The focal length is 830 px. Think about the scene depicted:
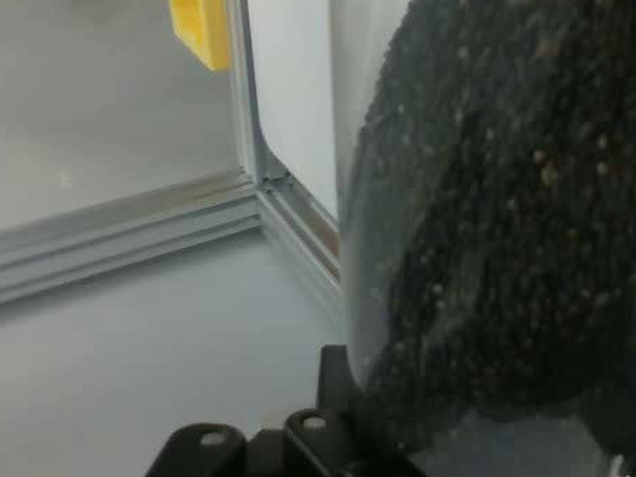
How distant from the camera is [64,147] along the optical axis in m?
1.182

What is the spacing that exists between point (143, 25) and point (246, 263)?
68.7 cm

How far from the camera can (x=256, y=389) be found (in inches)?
31.81

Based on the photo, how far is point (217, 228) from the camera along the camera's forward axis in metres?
1.008

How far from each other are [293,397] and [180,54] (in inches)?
30.90

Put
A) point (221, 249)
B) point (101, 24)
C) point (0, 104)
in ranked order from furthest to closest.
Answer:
1. point (101, 24)
2. point (0, 104)
3. point (221, 249)

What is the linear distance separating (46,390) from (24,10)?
35.98 inches

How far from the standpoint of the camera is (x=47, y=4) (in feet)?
4.992

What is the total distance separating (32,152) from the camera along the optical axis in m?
1.169

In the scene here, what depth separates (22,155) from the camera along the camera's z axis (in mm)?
1162

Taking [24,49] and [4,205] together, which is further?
[24,49]

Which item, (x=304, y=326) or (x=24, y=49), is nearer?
(x=304, y=326)

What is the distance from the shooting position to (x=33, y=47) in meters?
1.394

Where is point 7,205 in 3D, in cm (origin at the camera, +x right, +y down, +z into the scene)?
(-39.4, -4.2, 107.9)

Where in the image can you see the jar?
(546, 177)

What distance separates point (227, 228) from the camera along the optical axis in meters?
1.015

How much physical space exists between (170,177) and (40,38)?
0.460 metres

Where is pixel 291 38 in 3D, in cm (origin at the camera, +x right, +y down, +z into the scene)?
(-2.2, -16.6, 69.2)
